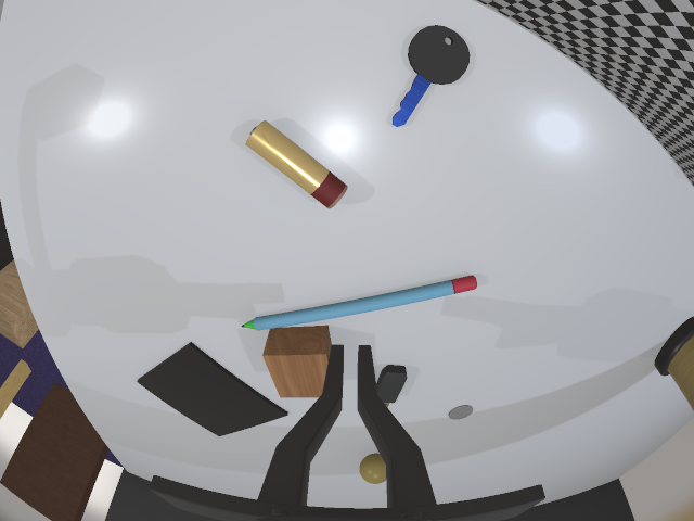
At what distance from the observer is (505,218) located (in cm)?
15.8

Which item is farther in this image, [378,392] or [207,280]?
[378,392]

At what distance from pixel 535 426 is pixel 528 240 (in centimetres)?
27.1

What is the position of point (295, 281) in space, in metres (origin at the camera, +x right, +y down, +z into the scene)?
(-0.030, 0.012, 0.180)

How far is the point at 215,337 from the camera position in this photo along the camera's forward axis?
0.678ft

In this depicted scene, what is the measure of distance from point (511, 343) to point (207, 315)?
0.222 m

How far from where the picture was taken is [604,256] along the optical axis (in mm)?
170

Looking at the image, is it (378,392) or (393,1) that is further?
(378,392)

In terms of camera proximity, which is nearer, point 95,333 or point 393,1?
point 393,1

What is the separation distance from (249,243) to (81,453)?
2836 millimetres

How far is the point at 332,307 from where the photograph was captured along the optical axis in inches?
7.18

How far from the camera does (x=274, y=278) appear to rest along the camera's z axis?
179mm

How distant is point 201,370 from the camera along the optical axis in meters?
0.223

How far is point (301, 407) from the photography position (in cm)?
25.0

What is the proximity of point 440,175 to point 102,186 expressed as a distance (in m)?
0.196

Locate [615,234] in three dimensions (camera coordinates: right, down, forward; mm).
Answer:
(187, -18, 161)

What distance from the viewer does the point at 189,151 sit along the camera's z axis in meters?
0.140
